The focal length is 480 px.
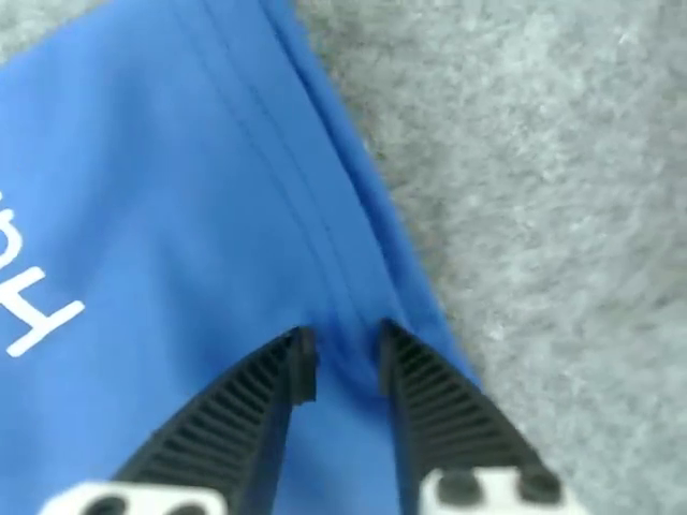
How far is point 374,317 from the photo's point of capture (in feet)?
0.40

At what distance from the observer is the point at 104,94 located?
107 mm

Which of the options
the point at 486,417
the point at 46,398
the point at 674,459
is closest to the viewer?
the point at 486,417

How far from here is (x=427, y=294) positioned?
126mm

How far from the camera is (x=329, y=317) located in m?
0.12

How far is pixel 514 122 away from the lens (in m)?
0.13

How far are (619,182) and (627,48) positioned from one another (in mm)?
36

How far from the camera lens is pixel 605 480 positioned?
14.5 cm

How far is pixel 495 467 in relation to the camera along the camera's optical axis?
0.261ft

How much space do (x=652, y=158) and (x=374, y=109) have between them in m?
0.08

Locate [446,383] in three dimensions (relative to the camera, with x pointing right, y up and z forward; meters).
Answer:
(0.022, -0.026, 0.101)

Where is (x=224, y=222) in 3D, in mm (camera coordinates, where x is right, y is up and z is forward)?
(-28, 9, 116)

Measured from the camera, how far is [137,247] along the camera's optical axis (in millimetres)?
114

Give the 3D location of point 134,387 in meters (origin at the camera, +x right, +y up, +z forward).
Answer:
(-0.050, -0.031, 0.118)

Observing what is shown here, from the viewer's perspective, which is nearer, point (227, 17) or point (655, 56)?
point (227, 17)

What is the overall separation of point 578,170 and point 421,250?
49mm

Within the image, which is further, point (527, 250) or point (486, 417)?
point (527, 250)

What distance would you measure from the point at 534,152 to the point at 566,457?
0.09 m

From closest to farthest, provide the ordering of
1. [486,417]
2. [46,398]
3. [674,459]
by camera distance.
[486,417] < [46,398] < [674,459]

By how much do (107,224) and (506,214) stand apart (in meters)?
0.10

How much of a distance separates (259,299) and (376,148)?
0.05 metres

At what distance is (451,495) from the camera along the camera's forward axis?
7.2 centimetres

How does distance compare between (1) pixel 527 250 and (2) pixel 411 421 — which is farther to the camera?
(1) pixel 527 250
